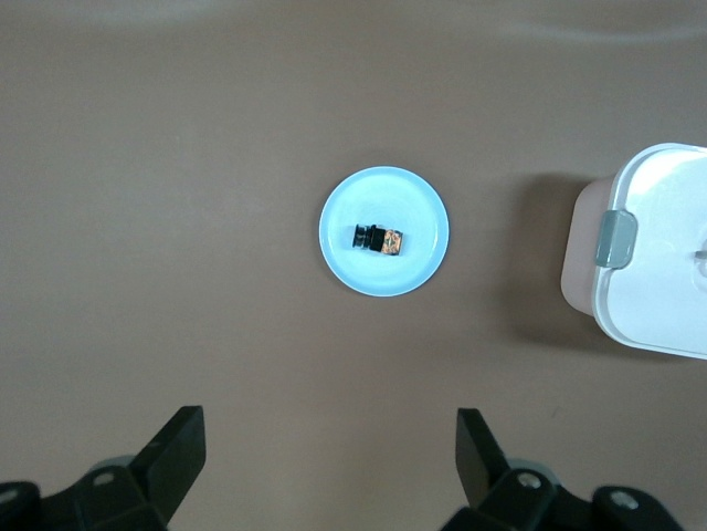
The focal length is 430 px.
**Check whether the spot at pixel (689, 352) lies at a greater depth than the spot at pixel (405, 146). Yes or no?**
No

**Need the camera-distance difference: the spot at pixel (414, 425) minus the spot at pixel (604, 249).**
6.7 inches behind.

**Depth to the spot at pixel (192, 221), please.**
Estimated at 24.7 inches.

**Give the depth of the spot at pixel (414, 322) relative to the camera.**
Close to 25.4 inches.

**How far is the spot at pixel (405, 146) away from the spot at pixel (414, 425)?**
About 16.6 inches apart.

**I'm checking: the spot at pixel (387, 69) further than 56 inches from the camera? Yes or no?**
No

